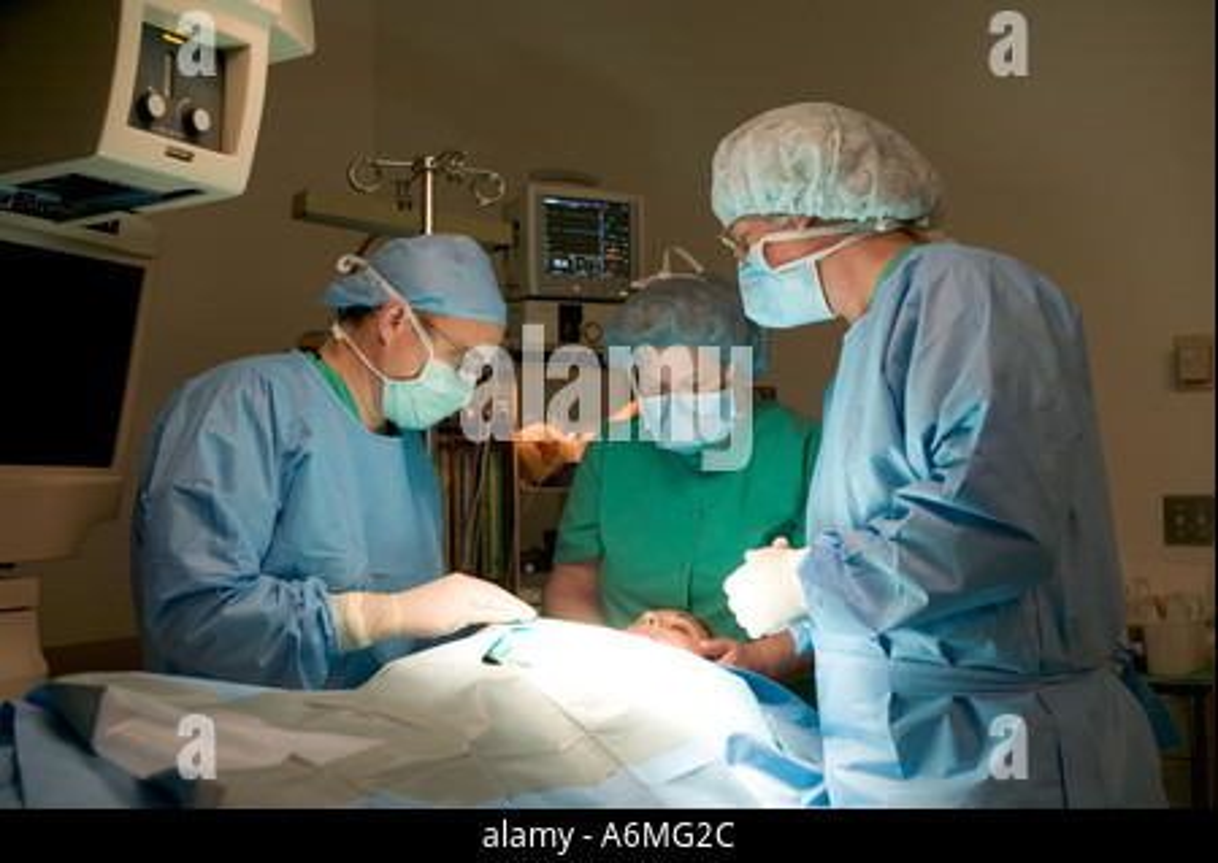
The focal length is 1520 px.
Q1. What's your best estimate of how long the surgical mask at <418, 390> is? (Unit: m)
A1. 0.20 m

Q2. Please tell me how long the surgical cap at <824, 169> is. (Unit: m)
A2. 0.26 m

Q3. Is the computer monitor at <575, 242> nearer to the camera than the surgical cap at <824, 169>, or the other way round?
A3. the surgical cap

Q4. Estimate the camera's range to the surgical mask at <418, 390>. (Unit: m)
A4. 2.04 m

